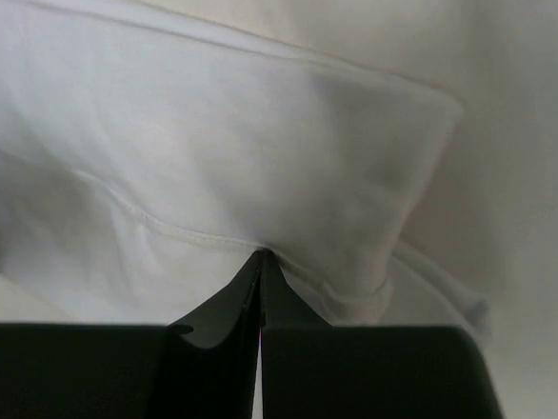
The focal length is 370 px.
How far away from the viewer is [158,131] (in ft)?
0.458

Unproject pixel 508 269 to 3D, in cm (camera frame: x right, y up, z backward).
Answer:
(7.3, -1.9, -11.8)

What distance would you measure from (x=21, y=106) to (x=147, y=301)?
0.348ft

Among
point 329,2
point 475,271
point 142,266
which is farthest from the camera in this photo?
point 142,266

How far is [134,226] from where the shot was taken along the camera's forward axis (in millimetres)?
170

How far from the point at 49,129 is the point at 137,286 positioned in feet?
0.272

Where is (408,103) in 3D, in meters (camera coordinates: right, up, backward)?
(0.036, 0.030, -0.105)

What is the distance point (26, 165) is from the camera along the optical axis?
0.186 m

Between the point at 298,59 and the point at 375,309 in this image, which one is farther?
the point at 375,309

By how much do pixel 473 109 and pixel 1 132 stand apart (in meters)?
0.202

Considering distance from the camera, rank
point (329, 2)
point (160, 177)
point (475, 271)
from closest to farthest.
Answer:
point (329, 2), point (475, 271), point (160, 177)

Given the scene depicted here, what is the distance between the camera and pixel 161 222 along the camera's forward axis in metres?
0.163

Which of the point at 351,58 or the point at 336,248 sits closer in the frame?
the point at 351,58

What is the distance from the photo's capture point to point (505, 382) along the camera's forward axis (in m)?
0.139

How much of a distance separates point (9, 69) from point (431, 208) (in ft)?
0.576

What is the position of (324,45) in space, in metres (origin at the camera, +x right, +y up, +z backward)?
(0.013, 0.047, -0.107)

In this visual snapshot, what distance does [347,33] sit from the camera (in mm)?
103

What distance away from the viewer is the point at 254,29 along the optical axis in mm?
112

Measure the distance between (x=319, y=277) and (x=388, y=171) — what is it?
51mm

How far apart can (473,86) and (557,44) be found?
1.9 cm

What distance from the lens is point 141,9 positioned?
0.404 feet

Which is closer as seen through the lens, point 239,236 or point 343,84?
point 343,84

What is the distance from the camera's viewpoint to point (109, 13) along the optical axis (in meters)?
0.127
